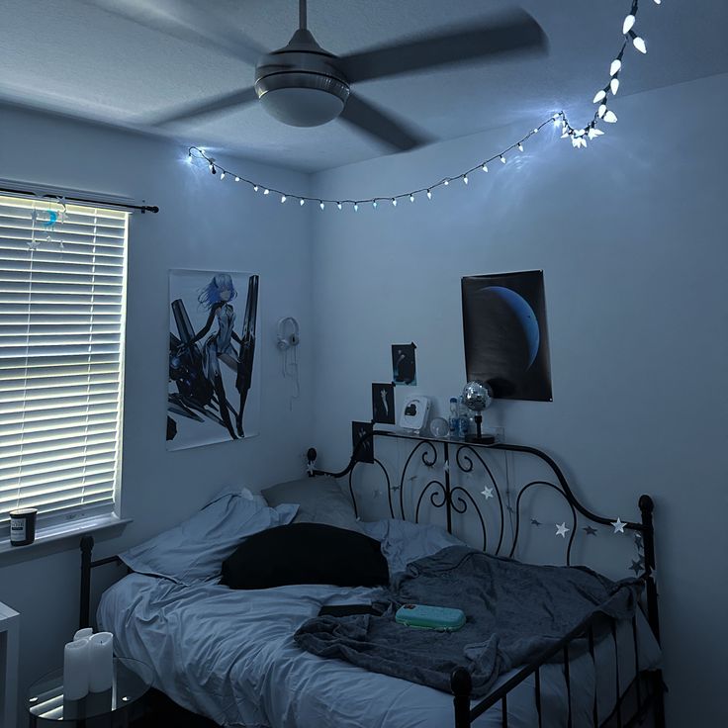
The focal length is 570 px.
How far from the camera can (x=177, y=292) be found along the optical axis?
10.3ft

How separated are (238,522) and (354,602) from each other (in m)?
0.87

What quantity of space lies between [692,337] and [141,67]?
2.51 m

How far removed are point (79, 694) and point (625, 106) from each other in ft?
10.7

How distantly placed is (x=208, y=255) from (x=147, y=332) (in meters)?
0.60

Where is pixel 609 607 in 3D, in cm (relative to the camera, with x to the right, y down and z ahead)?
(89, 89, 207)

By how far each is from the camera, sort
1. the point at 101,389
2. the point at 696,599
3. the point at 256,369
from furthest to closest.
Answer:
the point at 256,369
the point at 101,389
the point at 696,599

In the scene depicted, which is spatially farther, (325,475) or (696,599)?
(325,475)

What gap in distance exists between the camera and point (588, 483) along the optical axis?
2.71 meters

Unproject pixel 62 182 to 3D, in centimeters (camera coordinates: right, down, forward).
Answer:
(-144, -87, 271)

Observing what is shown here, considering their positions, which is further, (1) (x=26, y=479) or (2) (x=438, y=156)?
(2) (x=438, y=156)

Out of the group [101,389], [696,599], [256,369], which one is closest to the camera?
[696,599]

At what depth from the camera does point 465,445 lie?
3.07 metres

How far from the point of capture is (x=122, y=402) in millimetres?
2920

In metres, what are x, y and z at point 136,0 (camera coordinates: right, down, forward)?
(-0.70, -1.12, 1.76)

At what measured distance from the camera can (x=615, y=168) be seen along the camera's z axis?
8.63 feet

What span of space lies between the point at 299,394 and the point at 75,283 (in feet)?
5.14

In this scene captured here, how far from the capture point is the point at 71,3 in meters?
1.80

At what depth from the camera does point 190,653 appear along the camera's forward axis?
85.9 inches

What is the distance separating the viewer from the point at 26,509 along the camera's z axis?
2.58 metres

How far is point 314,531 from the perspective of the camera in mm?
2799

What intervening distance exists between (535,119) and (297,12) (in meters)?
1.48

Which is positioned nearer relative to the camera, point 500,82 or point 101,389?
point 500,82
